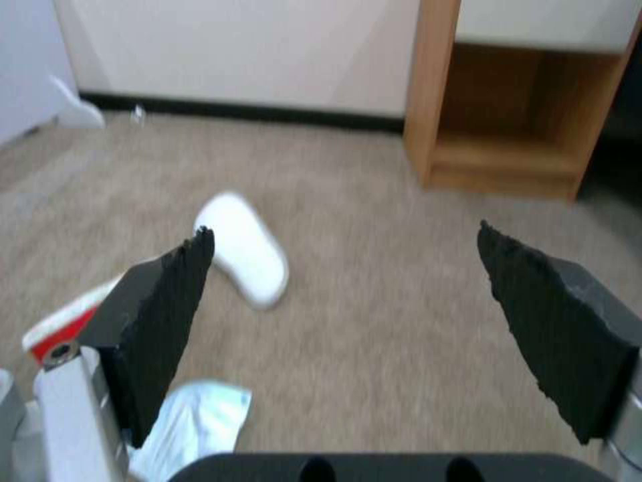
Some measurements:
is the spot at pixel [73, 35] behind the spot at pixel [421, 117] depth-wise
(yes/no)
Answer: yes
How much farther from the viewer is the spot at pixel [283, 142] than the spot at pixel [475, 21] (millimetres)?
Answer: 335 millimeters
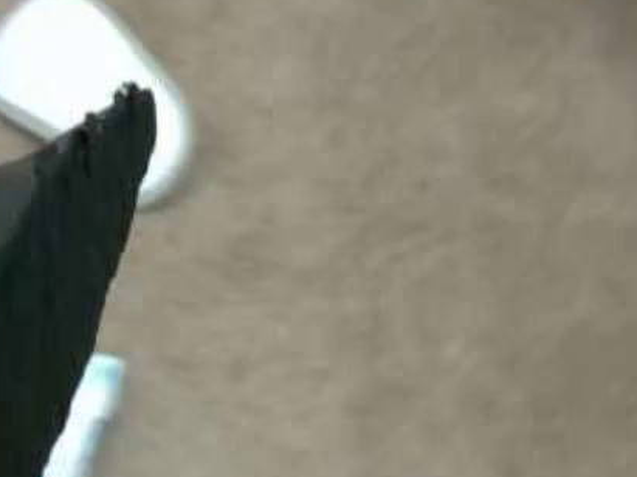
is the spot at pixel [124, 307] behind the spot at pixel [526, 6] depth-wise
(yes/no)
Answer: no
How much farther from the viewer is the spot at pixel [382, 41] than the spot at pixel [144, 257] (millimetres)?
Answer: 197 millimeters
